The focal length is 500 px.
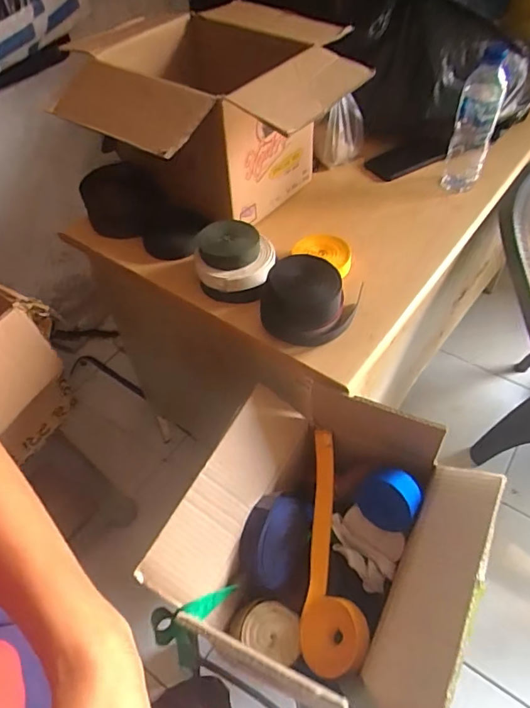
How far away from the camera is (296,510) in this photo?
26.02 inches

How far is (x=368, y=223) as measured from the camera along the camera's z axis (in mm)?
839

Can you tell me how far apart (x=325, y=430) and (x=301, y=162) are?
0.47 m

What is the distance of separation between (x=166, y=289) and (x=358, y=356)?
1.082ft

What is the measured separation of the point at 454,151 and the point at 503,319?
0.81 m

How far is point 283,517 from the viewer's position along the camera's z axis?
636mm

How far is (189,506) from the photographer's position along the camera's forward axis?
0.60 metres

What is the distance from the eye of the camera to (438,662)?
1.562 ft

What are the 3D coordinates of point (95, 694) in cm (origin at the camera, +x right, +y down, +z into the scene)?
(-7.9, 15.7, 23.0)

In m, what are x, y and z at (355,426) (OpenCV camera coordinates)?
(0.124, 0.099, 0.677)

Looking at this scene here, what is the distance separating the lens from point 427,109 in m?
0.92

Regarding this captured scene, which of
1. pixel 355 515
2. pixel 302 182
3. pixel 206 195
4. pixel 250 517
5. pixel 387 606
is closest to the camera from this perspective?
pixel 387 606

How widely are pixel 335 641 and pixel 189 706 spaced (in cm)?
61.0

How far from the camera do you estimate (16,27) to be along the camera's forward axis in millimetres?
1068

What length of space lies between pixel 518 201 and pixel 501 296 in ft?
2.32

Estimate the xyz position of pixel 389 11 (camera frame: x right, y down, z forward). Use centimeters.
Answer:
(23.0, -63.4, 92.0)

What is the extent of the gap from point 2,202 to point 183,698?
1344 millimetres

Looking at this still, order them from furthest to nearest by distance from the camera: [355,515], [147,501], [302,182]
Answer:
[147,501], [302,182], [355,515]

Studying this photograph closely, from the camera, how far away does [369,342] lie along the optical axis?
2.200ft

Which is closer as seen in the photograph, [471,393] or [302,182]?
[302,182]

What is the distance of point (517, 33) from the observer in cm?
94.0

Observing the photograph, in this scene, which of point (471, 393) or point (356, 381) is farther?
point (471, 393)
